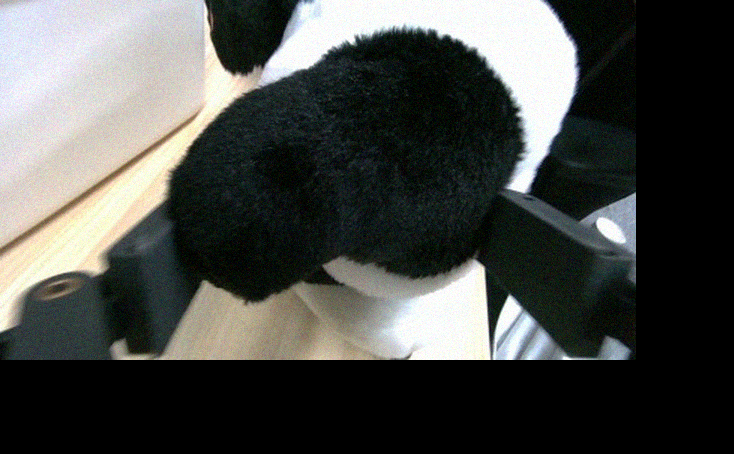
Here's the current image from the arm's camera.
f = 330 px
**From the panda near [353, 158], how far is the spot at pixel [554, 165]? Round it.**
Somewhere around 38 centimeters.

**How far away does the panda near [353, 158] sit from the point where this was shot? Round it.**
Around 7 centimeters.

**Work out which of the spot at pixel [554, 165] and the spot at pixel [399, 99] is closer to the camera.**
The closer one is the spot at pixel [399, 99].

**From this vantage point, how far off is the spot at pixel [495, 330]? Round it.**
Roughly 34 centimeters from the viewpoint.

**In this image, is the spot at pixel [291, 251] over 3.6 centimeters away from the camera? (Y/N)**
Y.

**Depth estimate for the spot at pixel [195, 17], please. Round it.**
Somewhere near 24 centimeters.

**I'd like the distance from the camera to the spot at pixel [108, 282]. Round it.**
Roughly 6 centimeters.

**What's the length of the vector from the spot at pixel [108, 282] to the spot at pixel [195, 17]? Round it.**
approx 24 centimeters

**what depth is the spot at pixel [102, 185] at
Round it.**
Roughly 25 centimeters.

